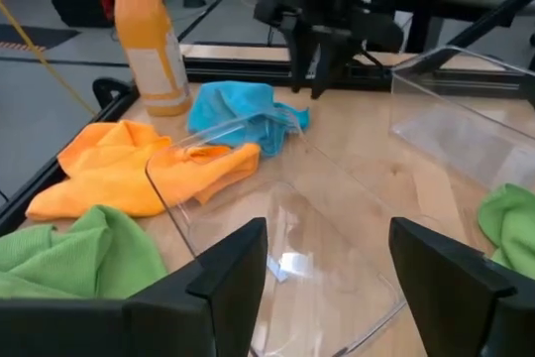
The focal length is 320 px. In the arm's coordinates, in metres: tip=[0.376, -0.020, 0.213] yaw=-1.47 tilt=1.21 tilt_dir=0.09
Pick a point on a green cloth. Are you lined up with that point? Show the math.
Green cloth: pixel (94, 262)
Spot straight below the gripper: below the picture
Error right in the picture ~ -0.209 m
Error up in the picture ~ 0.114 m
Picture right, in the arm's axes = (cos(yaw), sin(yaw)) = (cos(-1.47), sin(-1.47)) = (0.101, -0.995)
Picture up, in the arm's axes = (-sin(yaw), cos(yaw)) = (0.995, 0.101)
Move = error right * picture right + error up * picture up = -0.209 * (0.101, -0.995) + 0.114 * (0.995, 0.101) = (0.092, 0.219) m
Goal = tip + move = (0.376, -0.020) + (0.092, 0.219) = (0.468, 0.199) m
Distance to move = sqrt(0.092**2 + 0.219**2) = 0.238 m
Lined up (within 0.02 m)? 0.238 >= 0.02, so no
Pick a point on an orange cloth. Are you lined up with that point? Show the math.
Orange cloth: pixel (103, 159)
Spot straight below the gripper: below the picture
Error right in the picture ~ -0.275 m
Error up in the picture ~ 0.278 m
Picture right, in the arm's axes = (cos(yaw), sin(yaw)) = (cos(-1.47), sin(-1.47)) = (0.101, -0.995)
Picture up, in the arm's axes = (-sin(yaw), cos(yaw)) = (0.995, 0.101)
Move = error right * picture right + error up * picture up = -0.275 * (0.101, -0.995) + 0.278 * (0.995, 0.101) = (0.249, 0.302) m
Goal = tip + move = (0.376, -0.020) + (0.249, 0.302) = (0.625, 0.282) m
Distance to move = sqrt(0.249**2 + 0.302**2) = 0.391 m
Lined up (within 0.02 m)? 0.391 >= 0.02, so no
